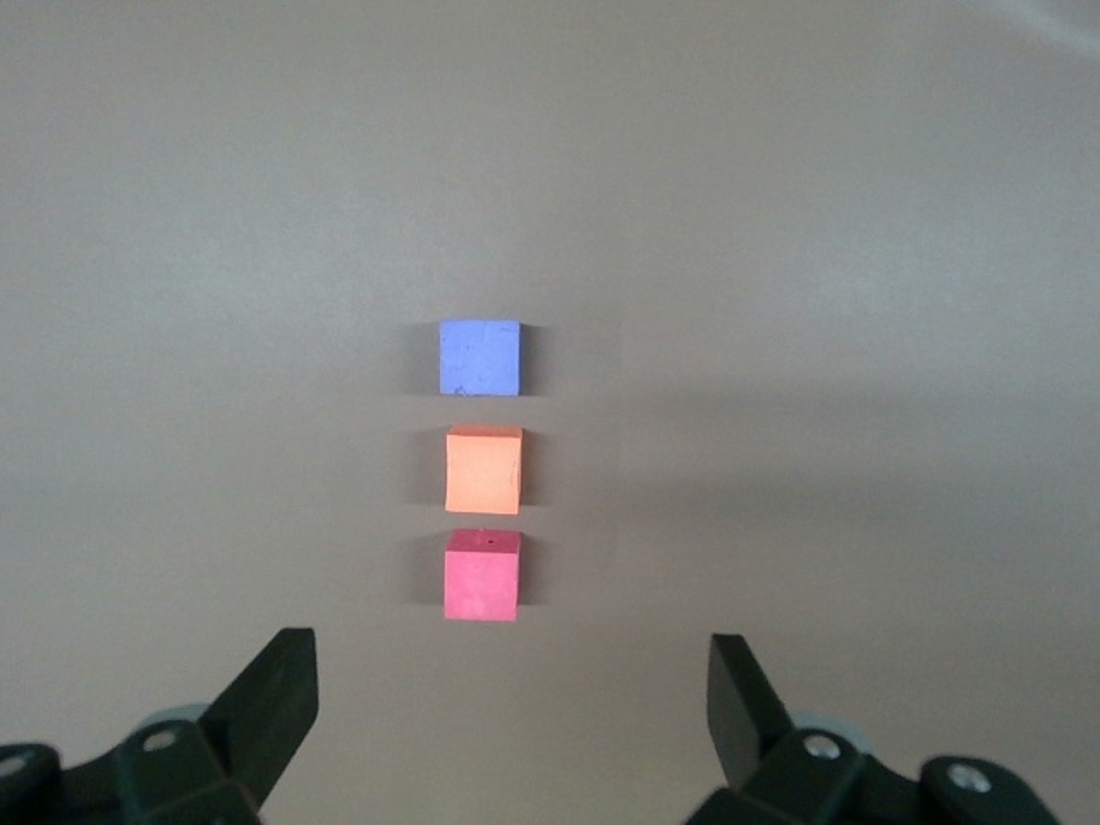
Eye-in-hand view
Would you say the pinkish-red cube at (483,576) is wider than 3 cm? yes
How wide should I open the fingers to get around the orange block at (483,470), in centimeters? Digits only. 6.0
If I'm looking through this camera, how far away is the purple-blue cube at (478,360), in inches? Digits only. 20.6
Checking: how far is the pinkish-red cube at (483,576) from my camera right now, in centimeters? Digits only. 54.8
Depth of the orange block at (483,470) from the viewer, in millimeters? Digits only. 535
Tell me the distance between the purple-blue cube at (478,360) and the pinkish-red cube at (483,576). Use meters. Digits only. 0.178
